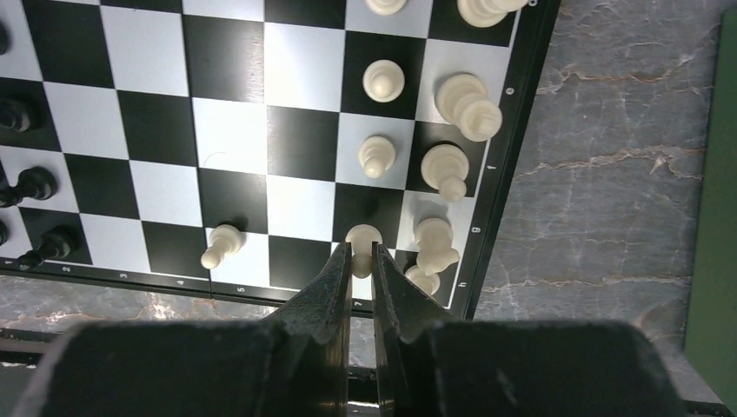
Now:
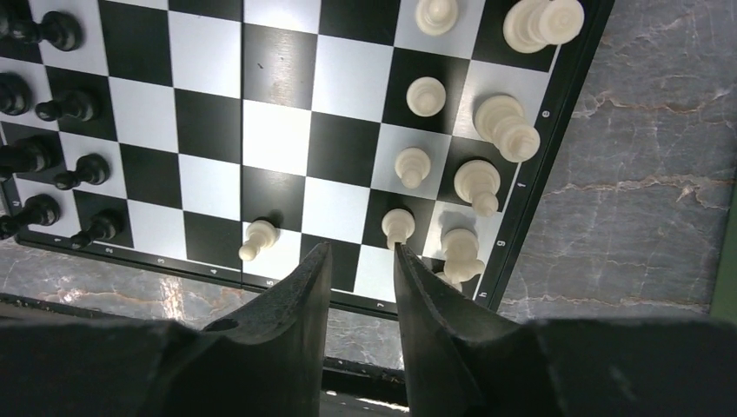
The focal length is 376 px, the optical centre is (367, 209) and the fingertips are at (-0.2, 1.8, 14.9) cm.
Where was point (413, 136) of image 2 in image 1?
[374, 124]
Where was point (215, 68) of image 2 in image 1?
[158, 65]
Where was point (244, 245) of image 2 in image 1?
[207, 252]
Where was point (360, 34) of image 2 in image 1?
[308, 19]
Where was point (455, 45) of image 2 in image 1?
[410, 24]
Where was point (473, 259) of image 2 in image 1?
[447, 248]
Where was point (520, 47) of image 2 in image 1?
[476, 21]
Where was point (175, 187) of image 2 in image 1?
[129, 196]
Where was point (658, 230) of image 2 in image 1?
[634, 205]
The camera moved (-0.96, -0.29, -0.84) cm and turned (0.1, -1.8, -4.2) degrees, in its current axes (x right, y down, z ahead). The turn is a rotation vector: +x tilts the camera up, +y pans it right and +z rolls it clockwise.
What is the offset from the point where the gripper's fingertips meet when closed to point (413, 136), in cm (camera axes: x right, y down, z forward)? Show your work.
In image 1: (374, 124)
Lens distortion: small
With the camera's turn undone = (374, 124) rotated by (-0.1, 1.8, 4.2) degrees = (392, 126)
Shift in x = 392 − 413 = -21 px
Pixels from centre = 392 − 367 = 25 px
Depth = (focal length × move right − pixels from centre × move ahead) / shift = (376 × (-0.96) − 25 × (-0.84)) / (-21) = (-360.96 − (-21)) / (-21) = -339.96 / (-21) = 16.2 cm
Right of the camera = (x − centre x) × depth / focal length = (413 − 367) × 16.2 / 376 = 2.0 cm
Down from the camera = (y − centre y) × depth / focal length = (136 − 209) × 16.2 / 376 = -3.1 cm
From the fingertips = (right, down, depth) − fingertips = (2.0, -3.1, 16.2) − (-0.2, 1.8, 14.9) = (2.2, -4.9, 1.3) cm
Between the fingers? no
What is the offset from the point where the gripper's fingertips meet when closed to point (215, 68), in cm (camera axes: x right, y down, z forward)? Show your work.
In image 1: (158, 65)
Lens distortion: small
With the camera's turn undone = (158, 65) rotated by (-0.1, 1.8, 4.2) degrees = (184, 54)
Shift in x = 184 − 215 = -31 px
Pixels from centre = 184 − 367 = -183 px
Depth = (focal length × move right − pixels from centre × move ahead) / shift = (376 × (-0.96) − (-183) × (-0.84)) / (-31) = (-360.96 − 153.72) / (-31) = -514.68 / (-31) = 16.6 cm
Right of the camera = (x − centre x) × depth / focal length = (215 − 367) × 16.6 / 376 = -6.7 cm
Down from the camera = (y − centre y) × depth / focal length = (68 − 209) × 16.6 / 376 = -6.2 cm
From the fingertips = (right, down, depth) − fingertips = (-6.7, -6.2, 16.6) − (-0.2, 1.8, 14.9) = (-6.5, -8.0, 1.7) cm
Between the fingers? no
